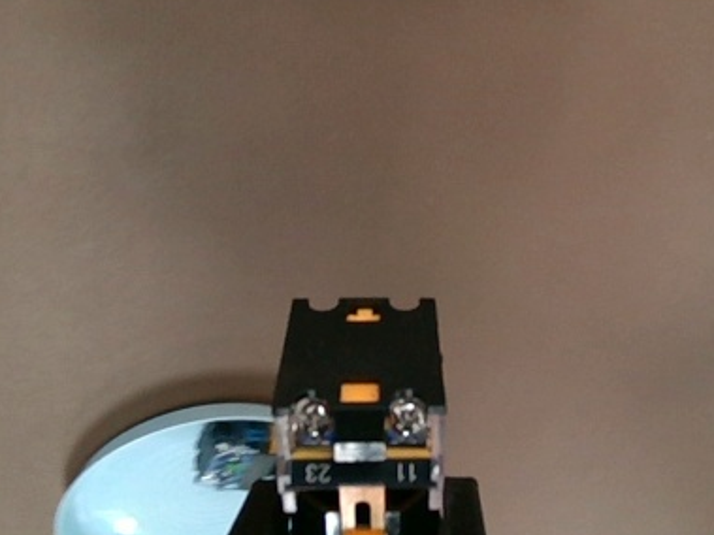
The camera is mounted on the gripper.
**Check whether the distance from the camera to the surface at (460,526) exceeds 10 in.
A) Yes
B) No**
B) No

**I want to know how far the orange switch at (362,434) is from the camera.
A) 5.0 in
B) 10.5 in**
A) 5.0 in

**Need depth of the surface at (164,97) from the camera.
A) 12.4 in
B) 17.4 in
C) 8.8 in
D) 24.6 in**
A) 12.4 in

**Work out how far the surface at (436,464) is from the camera's viewpoint.
A) 5.0 in
B) 7.6 in**
A) 5.0 in

**In this photo, does the surface at (532,507) lie less than 16 in from the point the shot was taken from?
A) No
B) Yes**
A) No

**what depth is the surface at (650,351) at
A) 9.7 in
B) 19.7 in**
B) 19.7 in

